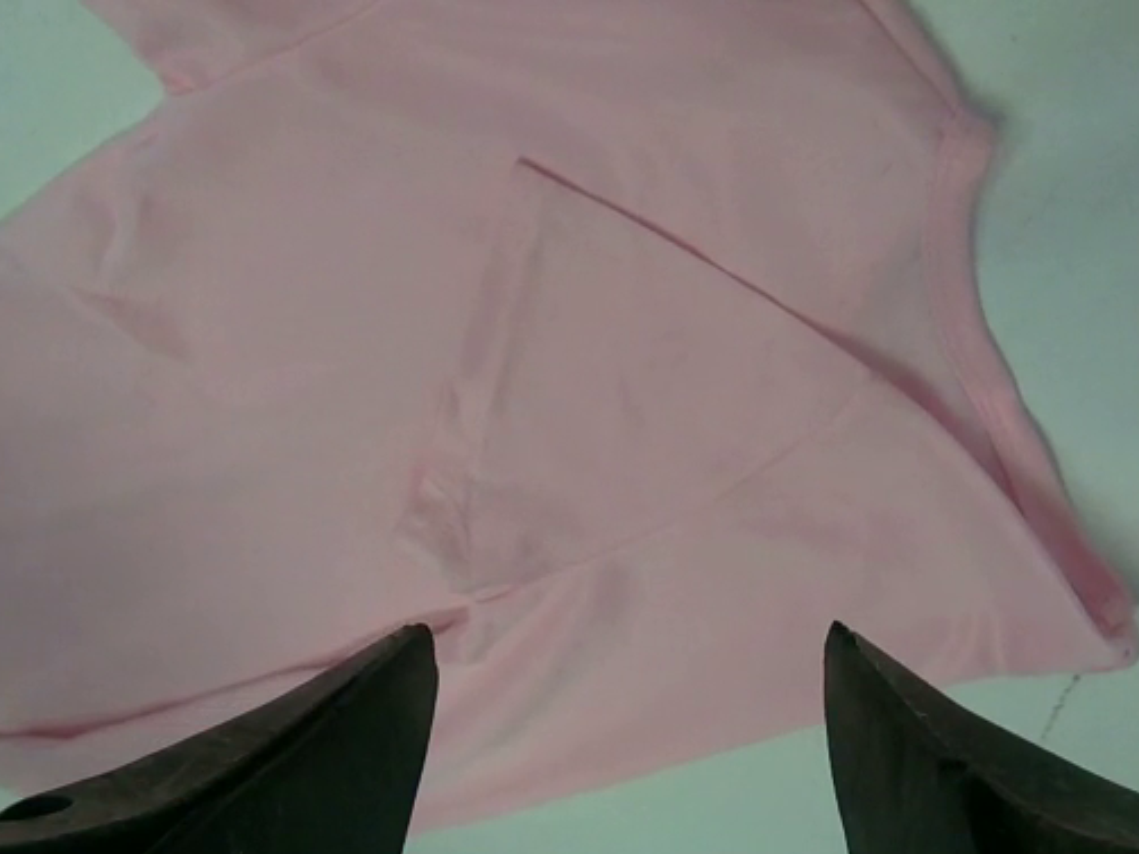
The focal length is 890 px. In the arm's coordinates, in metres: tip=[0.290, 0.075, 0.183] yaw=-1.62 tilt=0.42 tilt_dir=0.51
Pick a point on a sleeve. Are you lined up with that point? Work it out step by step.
Sleeve: pixel (193, 44)
Where the gripper would land: (766, 341)
Gap right in the picture ≈ -0.191 m
Gap up in the picture ≈ 0.088 m
Picture right, in the arm's axes = (cos(yaw), sin(yaw)) = (cos(-1.62), sin(-1.62)) = (-0.049, -0.999)
Picture up, in the arm's axes = (-sin(yaw), cos(yaw)) = (0.999, -0.049)
Move = gap right · picture right + gap up · picture up = -0.191 · (-0.049, -0.999) + 0.088 · (0.999, -0.049) = (0.097, 0.186) m
Goal = tip + move = (0.290, 0.075) + (0.097, 0.186) = (0.387, 0.261) m
Length of the move = √(0.097² + 0.186²) = 0.210 m
Lined up (within 0.02 m)? 0.210 ≥ 0.02, so no
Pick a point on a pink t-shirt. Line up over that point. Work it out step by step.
Pink t-shirt: pixel (544, 329)
Where the gripper would land: (766, 341)
Gap right in the picture ≈ -0.077 m
Gap up in the picture ≈ -0.001 m
Picture right, in the arm's axes = (cos(yaw), sin(yaw)) = (cos(-1.62), sin(-1.62)) = (-0.049, -0.999)
Picture up, in the arm's axes = (-sin(yaw), cos(yaw)) = (0.999, -0.049)
Move = gap right · picture right + gap up · picture up = -0.077 · (-0.049, -0.999) + (-0.001) · (0.999, -0.049) = (0.003, 0.077) m
Goal = tip + move = (0.290, 0.075) + (0.003, 0.077) = (0.293, 0.152) m
Length of the move = √(0.003² + 0.077²) = 0.077 m
Lined up already (within 0.02 m)? 0.077 ≥ 0.02, so no
